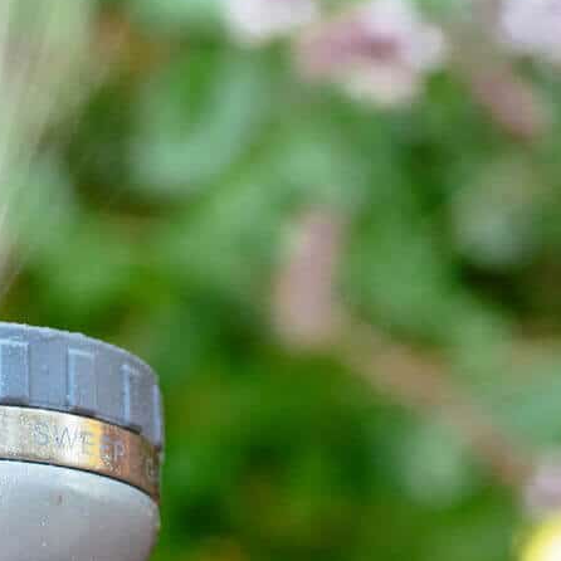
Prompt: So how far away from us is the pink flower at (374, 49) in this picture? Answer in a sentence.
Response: The camera is 598 mm from the pink flower at (374, 49).

